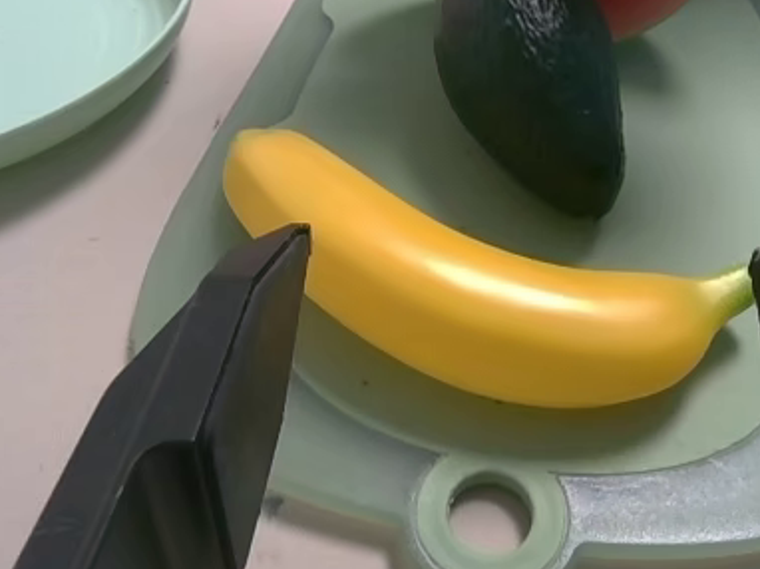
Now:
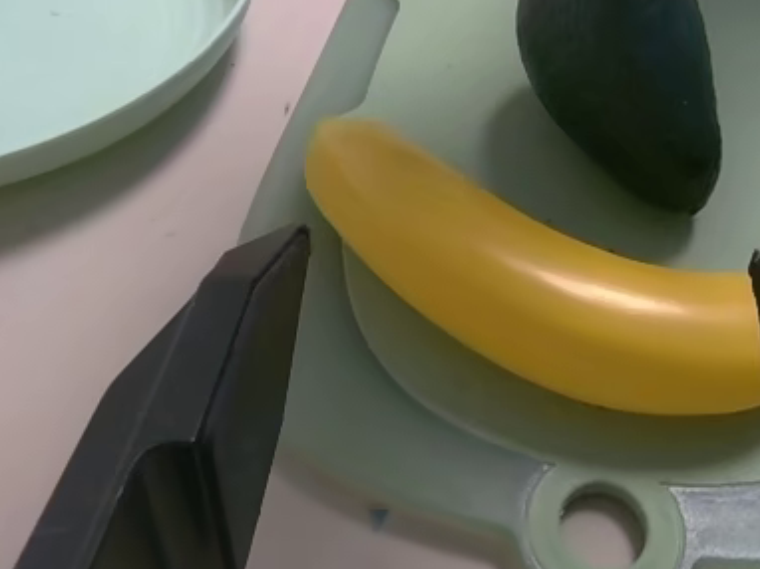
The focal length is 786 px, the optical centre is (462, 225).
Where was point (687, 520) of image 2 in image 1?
[573, 507]
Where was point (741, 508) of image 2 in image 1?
[625, 496]
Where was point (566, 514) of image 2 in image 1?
[455, 502]
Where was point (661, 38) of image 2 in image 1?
[564, 52]
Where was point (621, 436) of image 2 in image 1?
[515, 429]
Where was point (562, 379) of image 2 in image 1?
[454, 371]
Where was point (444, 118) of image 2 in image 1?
[368, 131]
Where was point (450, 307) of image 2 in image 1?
[350, 302]
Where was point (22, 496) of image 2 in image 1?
out of view
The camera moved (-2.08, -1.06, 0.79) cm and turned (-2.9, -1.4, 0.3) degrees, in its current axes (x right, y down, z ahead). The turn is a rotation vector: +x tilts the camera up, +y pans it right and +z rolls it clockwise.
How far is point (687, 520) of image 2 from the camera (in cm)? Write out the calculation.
In image 1: (573, 507)
Lens distortion: small
Without the rotation = (573, 507) rotated by (2.9, 1.4, -0.3) degrees = (592, 463)
Shift in x = 592 − 687 = -95 px
Pixels from centre = 592 − 462 = 130 px
Depth = (focal length × move right − pixels from centre × move ahead) ÷ shift = (786 × (-2.08) − 130 × 0.79) ÷ (-95) = (-1634.88 − 102.7) ÷ (-95) = -1737.58 ÷ (-95) = 18.3 cm
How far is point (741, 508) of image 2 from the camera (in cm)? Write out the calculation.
In image 1: (625, 496)
Lens distortion: small
Without the rotation = (625, 496) rotated by (2.9, 1.4, -0.3) degrees = (644, 453)
Shift in x = 644 − 741 = -97 px
Pixels from centre = 644 − 462 = 182 px
Depth = (focal length × move right − pixels from centre × move ahead) ÷ shift = (786 × (-2.08) − 182 × 0.79) ÷ (-97) = (-1634.88 − 143.78) ÷ (-97) = -1778.66 ÷ (-97) = 18.3 cm
